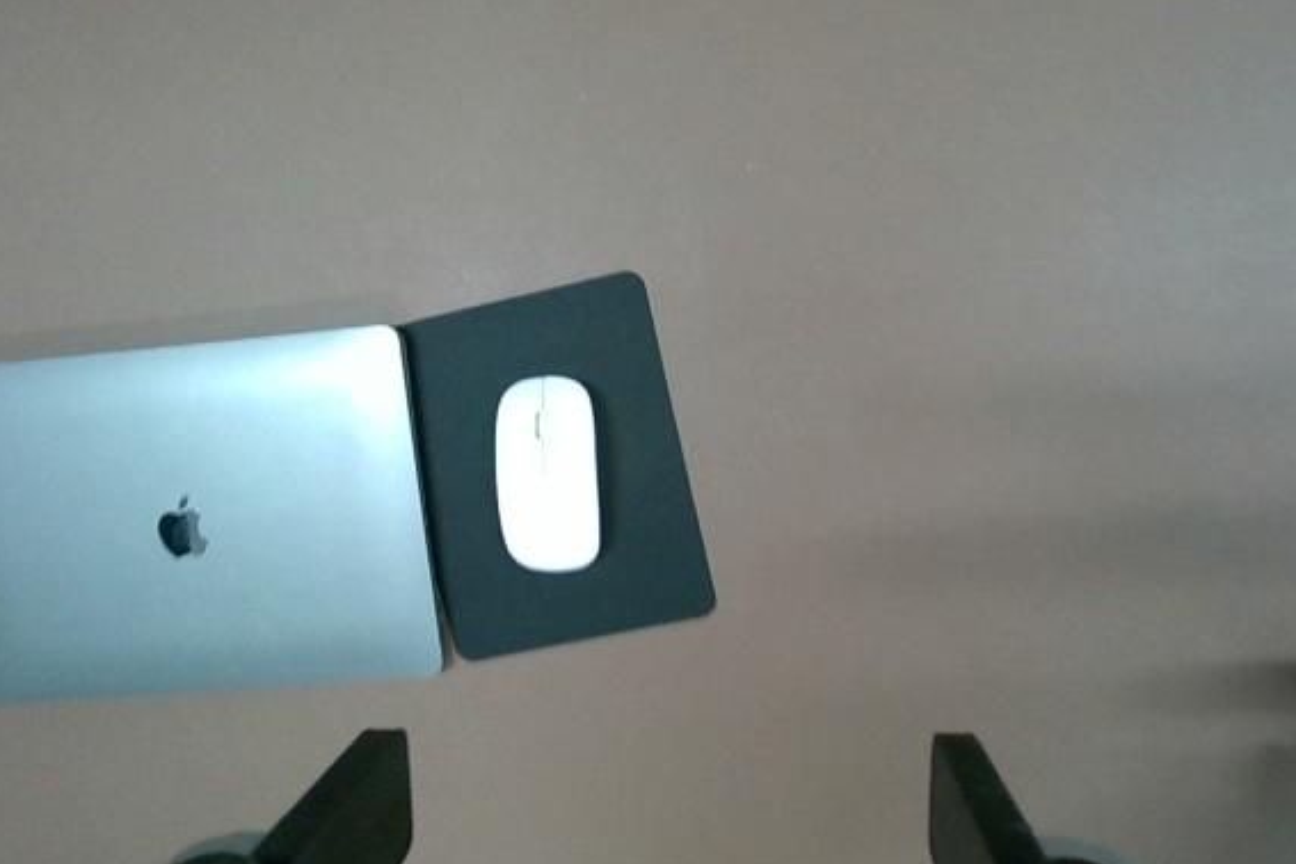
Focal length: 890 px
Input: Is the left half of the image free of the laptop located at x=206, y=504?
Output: no
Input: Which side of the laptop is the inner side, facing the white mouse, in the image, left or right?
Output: right
